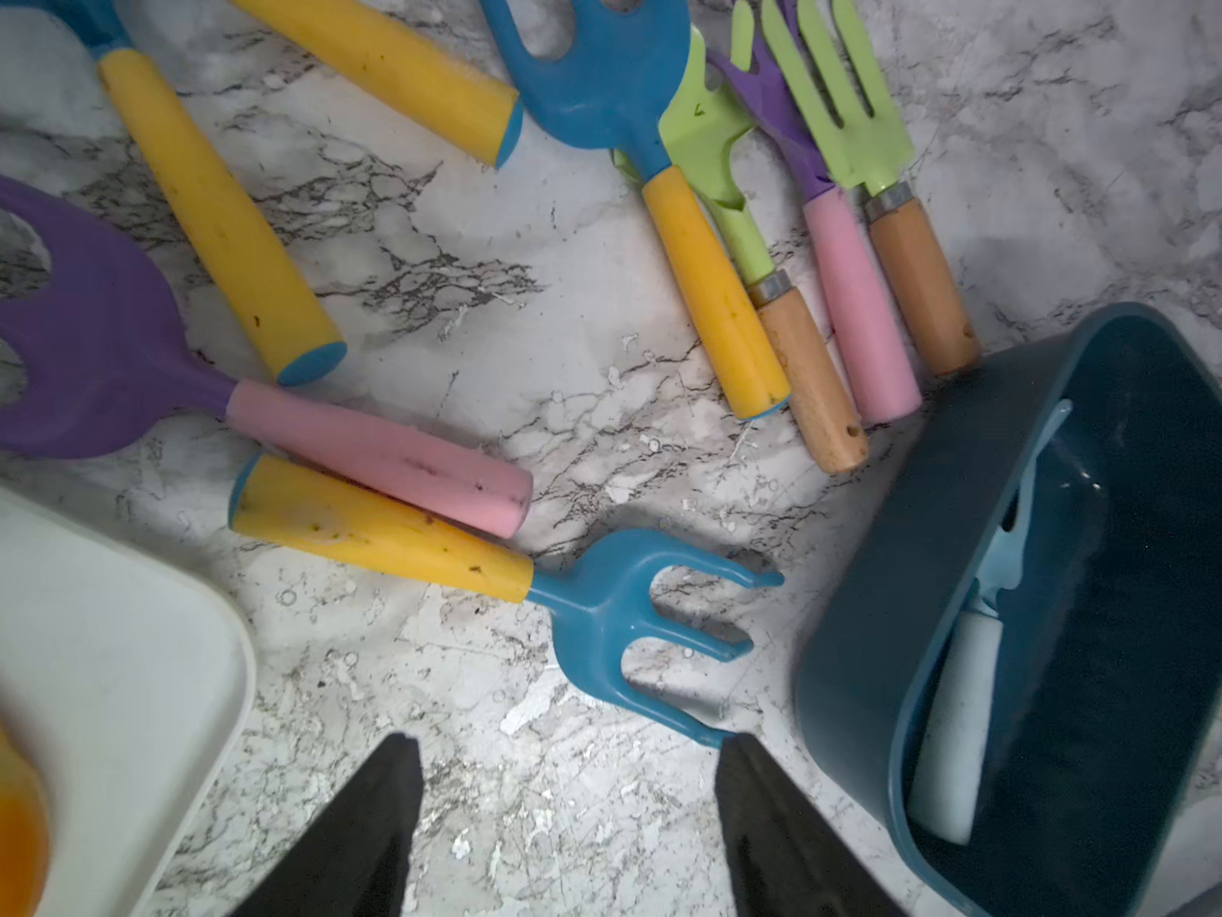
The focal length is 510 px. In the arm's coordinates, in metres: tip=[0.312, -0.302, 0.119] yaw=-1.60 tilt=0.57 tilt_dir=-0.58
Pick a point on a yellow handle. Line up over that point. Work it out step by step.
Yellow handle: at (287, 322)
Spot straight below the gripper: (472, 607)
Offset right in the image ≈ -0.061 m
Offset up in the image ≈ 0.094 m
Image right, in the arm's axes = (cos(yaw), sin(yaw)) = (cos(-1.60), sin(-1.60)) = (-0.029, -1.000)
Image up, in the arm's axes = (-sin(yaw), cos(yaw)) = (1.000, -0.029)
Move = offset right × image right + offset up × image up = -0.061 × (-0.029, -1.000) + 0.094 × (1.000, -0.029) = (0.096, 0.058) m
Goal = tip + move = (0.312, -0.302) + (0.096, 0.058) = (0.408, -0.244) m
Distance to move = √(0.096² + 0.058²) = 0.112 m
Lined up already (within 0.02 m)? 0.112 ≥ 0.02, so no
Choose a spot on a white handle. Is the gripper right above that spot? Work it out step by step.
White handle: at (954, 743)
Spot straight below the gripper: (472, 607)
Offset right in the image ≈ 0.222 m
Offset up in the image ≈ -0.073 m
Image right, in the arm's axes = (cos(yaw), sin(yaw)) = (cos(-1.60), sin(-1.60)) = (-0.029, -1.000)
Image up, in the arm's axes = (-sin(yaw), cos(yaw)) = (1.000, -0.029)
Move = offset right × image right + offset up × image up = 0.222 × (-0.029, -1.000) + (-0.073) × (1.000, -0.029) = (-0.079, -0.220) m
Goal = tip + move = (0.312, -0.302) + (-0.079, -0.220) = (0.233, -0.522) m
Distance to move = √((-0.079)² + (-0.220)²) = 0.234 m
Lined up (within 0.02 m)? 0.234 ≥ 0.02, so no
